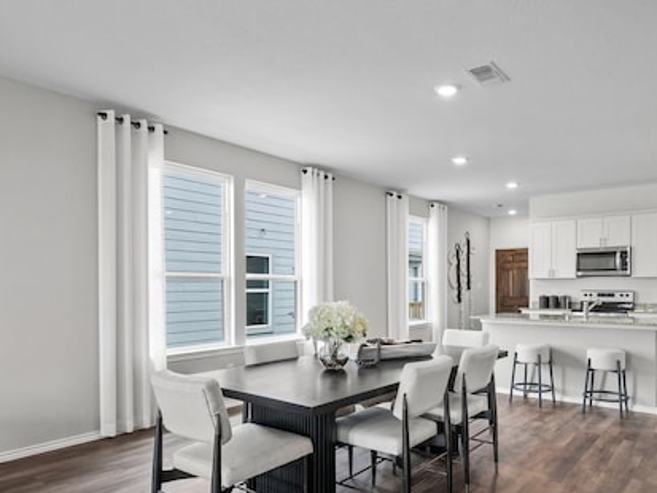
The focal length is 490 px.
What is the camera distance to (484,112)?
13.3 feet

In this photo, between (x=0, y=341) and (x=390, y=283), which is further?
(x=390, y=283)

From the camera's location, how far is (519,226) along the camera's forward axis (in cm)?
958

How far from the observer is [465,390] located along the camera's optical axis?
290cm

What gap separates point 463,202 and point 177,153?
16.9 feet

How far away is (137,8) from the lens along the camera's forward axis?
9.34 ft

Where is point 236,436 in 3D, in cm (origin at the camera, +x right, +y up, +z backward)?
(-46, -97, -251)

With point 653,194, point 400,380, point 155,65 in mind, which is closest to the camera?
point 400,380

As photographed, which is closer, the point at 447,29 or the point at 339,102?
the point at 447,29

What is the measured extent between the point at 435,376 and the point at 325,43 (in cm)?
209

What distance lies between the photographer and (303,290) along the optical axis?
6.00 metres

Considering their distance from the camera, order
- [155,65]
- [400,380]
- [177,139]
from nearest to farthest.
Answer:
[400,380]
[155,65]
[177,139]

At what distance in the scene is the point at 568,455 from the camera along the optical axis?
331 centimetres

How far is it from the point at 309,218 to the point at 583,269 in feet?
13.7

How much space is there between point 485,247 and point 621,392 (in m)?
5.69

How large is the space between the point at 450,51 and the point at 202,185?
3.06 meters

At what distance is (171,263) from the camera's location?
4.93 metres

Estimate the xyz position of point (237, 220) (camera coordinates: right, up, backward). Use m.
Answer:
(-0.93, 0.27, -5.39)

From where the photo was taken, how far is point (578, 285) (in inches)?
281

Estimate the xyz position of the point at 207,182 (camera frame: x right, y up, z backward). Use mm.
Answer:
(-1210, 650, -5303)

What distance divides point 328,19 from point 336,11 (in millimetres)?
95

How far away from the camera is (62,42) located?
3.30 m
